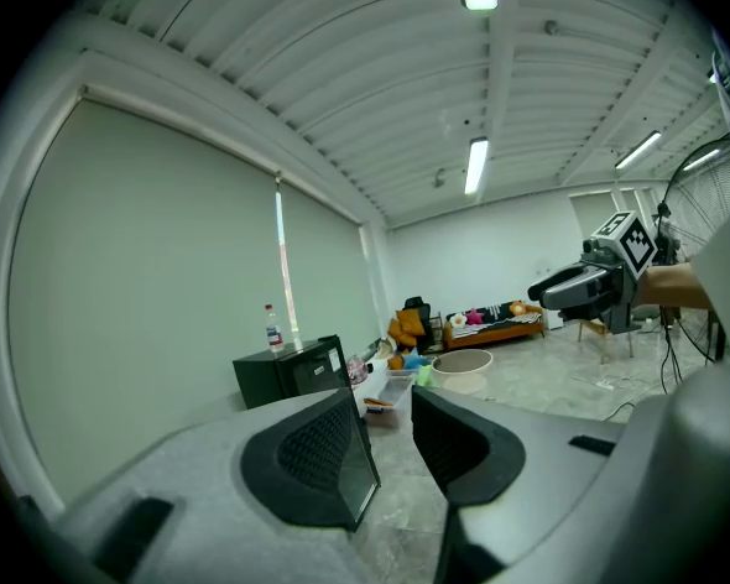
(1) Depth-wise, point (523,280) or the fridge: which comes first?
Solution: The fridge
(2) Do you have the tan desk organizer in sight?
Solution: No
